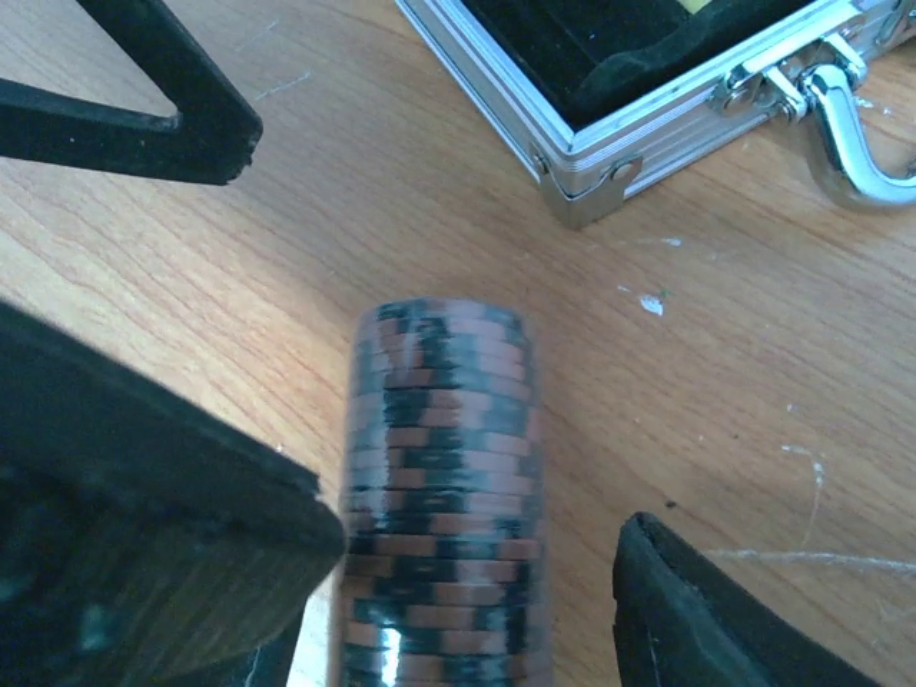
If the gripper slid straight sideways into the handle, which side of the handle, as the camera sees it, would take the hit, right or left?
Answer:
left
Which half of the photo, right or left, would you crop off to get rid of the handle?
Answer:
right
